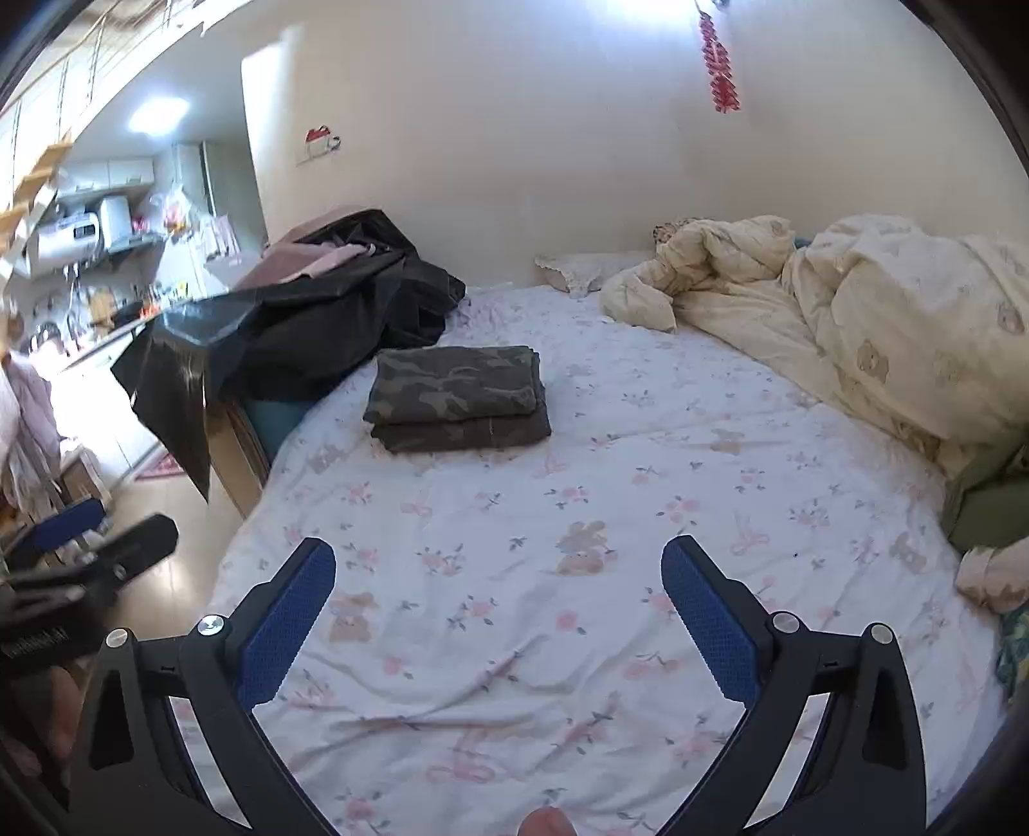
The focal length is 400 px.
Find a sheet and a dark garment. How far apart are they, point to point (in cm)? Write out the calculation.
Sheet: pixel (498, 657), depth ≈ 28.6 cm
Dark garment: pixel (423, 384), depth ≈ 55.8 cm
Difference in the image plane ≈ 27.3 cm
Depth difference = 55.8 - 28.6 = 27.2 cm
Straight-line distance = sqrt(difference in the image plane^2 + depth difference^2) = sqrt(27.3^2 + 27.2^2) = 38.5 cm
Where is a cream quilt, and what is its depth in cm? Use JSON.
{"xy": [830, 326], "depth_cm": 52.1}
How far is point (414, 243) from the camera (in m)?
1.467
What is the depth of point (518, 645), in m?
0.296
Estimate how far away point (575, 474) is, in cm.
48.0
